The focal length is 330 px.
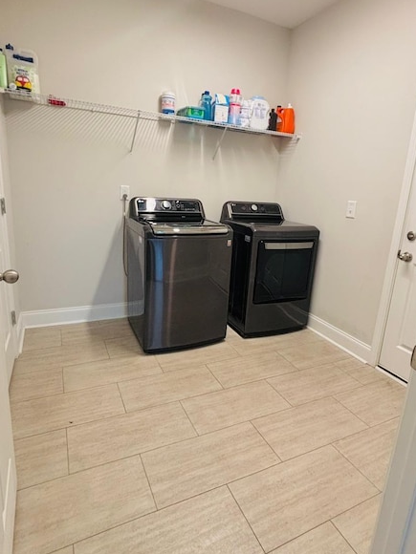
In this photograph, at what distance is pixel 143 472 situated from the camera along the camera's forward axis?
148cm

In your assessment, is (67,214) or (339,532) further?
(67,214)

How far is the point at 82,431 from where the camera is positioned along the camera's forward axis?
1.69m

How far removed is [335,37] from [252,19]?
771 mm

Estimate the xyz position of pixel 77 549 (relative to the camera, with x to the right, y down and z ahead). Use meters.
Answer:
(-0.44, 0.93, 1.19)

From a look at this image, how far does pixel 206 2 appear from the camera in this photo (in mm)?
2576

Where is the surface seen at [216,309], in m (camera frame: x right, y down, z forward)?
(0.07, 0.24, 2.50)

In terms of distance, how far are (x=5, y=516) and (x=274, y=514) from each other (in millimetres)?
946

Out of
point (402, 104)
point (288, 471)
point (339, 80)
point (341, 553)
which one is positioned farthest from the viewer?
point (339, 80)

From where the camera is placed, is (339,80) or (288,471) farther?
(339,80)

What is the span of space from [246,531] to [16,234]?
238 centimetres

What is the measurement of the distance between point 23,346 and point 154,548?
5.69 feet

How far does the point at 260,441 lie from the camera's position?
5.47 ft

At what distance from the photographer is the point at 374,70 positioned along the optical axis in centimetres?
221

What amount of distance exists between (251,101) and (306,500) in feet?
9.13

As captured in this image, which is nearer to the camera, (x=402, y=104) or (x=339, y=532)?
(x=339, y=532)

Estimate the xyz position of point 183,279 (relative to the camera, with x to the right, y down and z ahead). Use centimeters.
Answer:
(-17, 1, 229)

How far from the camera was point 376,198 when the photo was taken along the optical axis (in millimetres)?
2284

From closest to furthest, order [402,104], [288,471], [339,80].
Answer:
1. [288,471]
2. [402,104]
3. [339,80]

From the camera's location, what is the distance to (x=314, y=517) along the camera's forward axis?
1316 mm

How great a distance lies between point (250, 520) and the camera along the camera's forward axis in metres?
1.30

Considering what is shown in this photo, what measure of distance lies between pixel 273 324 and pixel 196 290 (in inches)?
32.5

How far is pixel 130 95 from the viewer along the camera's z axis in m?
2.53
